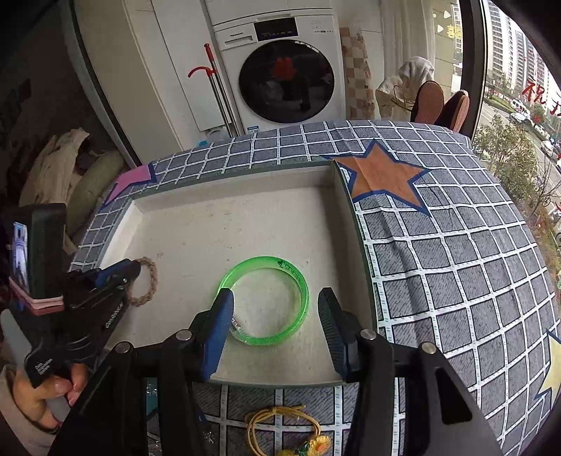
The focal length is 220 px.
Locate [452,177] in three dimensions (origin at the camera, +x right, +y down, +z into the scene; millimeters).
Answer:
(254, -89, 221)

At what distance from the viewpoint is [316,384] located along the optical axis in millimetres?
102

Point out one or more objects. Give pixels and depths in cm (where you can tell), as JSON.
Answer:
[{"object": "checked cloth", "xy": [455, 267], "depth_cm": 15.3}, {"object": "green bangle", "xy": [266, 301]}]

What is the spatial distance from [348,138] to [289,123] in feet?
3.040

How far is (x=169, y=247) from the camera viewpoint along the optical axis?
0.233 m

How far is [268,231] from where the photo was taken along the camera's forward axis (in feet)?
0.719

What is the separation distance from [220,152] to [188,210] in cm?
14.3

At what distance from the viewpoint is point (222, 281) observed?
0.178 m

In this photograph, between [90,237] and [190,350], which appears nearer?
[190,350]

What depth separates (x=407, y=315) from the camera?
0.144m

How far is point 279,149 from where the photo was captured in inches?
12.44

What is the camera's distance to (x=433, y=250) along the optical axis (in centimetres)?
17.0

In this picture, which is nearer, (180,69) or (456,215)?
(456,215)

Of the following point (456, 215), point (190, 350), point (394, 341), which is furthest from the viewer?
point (456, 215)

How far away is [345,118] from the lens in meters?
1.078

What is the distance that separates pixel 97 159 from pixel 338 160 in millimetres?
1185

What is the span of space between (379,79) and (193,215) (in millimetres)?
1324

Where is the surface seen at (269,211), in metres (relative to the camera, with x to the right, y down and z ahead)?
(-0.005, -0.031, 0.236)
